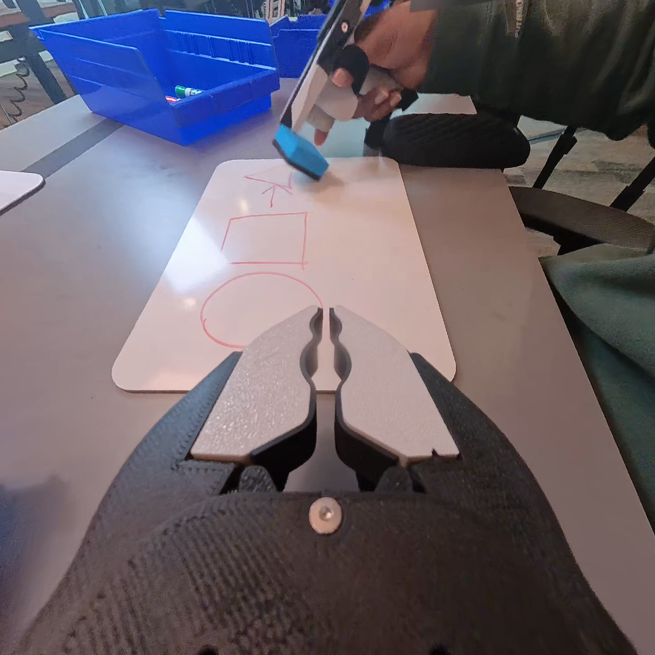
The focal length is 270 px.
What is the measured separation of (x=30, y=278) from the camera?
0.24m

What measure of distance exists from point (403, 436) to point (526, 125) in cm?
302.4

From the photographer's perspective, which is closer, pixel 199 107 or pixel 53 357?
pixel 53 357

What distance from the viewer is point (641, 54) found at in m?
0.26

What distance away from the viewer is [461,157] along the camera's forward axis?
33.5 centimetres

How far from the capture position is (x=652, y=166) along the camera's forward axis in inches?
21.33

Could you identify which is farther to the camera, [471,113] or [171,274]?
[471,113]

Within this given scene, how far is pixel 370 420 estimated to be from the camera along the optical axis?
0.07 metres

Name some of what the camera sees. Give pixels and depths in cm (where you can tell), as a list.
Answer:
- green marker (188, 92)
- white whiteboard (354, 283): 22.9 cm
- blue bin (142, 71): 32.5 cm
- blue eraser (301, 152): 30.1 cm
- black chair armrest (453, 138): 34.5 cm

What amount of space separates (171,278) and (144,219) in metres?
0.11

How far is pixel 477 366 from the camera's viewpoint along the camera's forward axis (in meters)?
0.18

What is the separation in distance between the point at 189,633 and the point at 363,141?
477 mm

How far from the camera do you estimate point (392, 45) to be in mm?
276

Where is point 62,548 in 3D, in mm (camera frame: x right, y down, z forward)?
(-127, 106, 132)

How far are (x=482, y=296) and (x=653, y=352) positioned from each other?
0.320 feet

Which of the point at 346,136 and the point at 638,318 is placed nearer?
the point at 638,318

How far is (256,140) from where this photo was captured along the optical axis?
404 mm

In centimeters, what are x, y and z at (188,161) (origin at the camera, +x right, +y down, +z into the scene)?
(-18.6, -22.3, 36.8)
